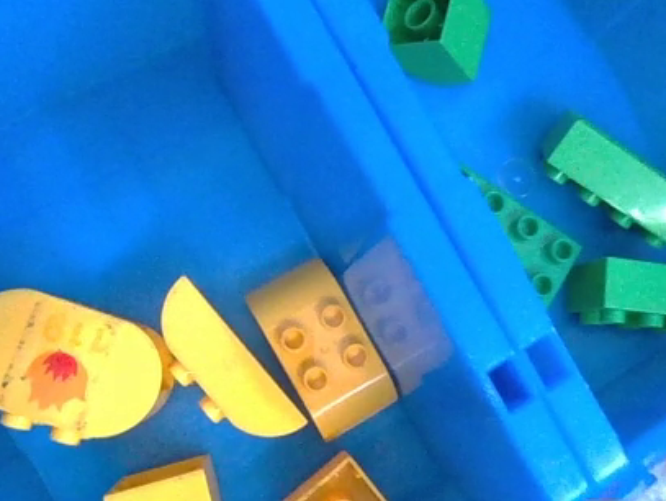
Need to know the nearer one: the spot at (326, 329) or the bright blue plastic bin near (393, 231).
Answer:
bright blue plastic bin near (393, 231)
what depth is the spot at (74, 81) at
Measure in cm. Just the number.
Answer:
24.6
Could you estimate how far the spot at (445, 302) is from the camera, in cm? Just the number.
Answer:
14.3
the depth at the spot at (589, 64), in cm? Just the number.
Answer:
27.6
